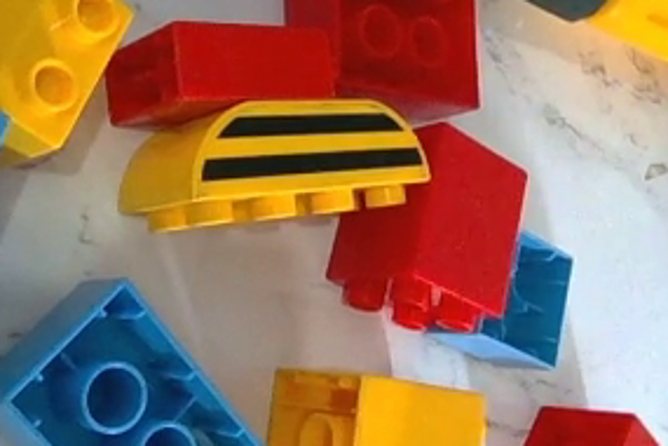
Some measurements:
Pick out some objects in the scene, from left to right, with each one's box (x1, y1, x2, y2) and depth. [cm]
red toy brick: [105, 21, 335, 127], 17.6 cm
yellow toy brick: [120, 99, 429, 232], 18.3 cm
red toy brick: [326, 124, 527, 331], 21.2 cm
blue toy brick: [431, 232, 572, 369], 24.7 cm

